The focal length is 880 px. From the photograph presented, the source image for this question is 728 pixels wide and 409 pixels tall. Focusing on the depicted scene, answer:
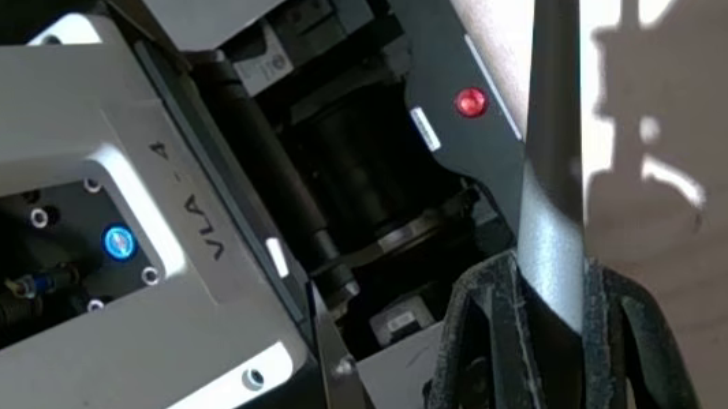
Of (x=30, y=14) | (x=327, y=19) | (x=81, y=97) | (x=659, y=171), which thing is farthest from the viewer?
(x=327, y=19)

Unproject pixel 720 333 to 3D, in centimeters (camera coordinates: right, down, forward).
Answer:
(11.0, 3.9, 25.9)

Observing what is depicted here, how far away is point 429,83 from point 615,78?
570mm

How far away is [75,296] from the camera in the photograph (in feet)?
1.571

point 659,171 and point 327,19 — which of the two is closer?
point 659,171

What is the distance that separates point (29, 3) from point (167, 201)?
12.1cm

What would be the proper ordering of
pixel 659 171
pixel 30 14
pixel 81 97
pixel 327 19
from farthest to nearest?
pixel 327 19 > pixel 30 14 > pixel 81 97 > pixel 659 171

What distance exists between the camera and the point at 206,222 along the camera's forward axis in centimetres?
42.7

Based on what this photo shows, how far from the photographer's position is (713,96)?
24.8cm

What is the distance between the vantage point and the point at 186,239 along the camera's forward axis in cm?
40.5

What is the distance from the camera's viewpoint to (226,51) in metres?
0.899

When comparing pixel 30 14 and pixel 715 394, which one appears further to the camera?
pixel 30 14

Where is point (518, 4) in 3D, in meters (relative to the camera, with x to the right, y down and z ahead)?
(0.047, -0.059, 0.268)

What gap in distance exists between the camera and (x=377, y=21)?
2.810 ft

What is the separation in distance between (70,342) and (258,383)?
0.459ft

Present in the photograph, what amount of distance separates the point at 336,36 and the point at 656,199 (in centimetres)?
64.3

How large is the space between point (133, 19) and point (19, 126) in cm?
12.9

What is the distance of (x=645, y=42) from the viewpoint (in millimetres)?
253

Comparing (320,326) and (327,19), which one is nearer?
(320,326)

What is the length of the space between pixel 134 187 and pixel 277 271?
0.275ft

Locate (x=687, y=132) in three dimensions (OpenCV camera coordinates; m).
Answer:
(0.095, -0.021, 0.253)

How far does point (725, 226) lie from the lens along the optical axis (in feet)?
0.829

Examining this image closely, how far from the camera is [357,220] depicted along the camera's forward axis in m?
0.901
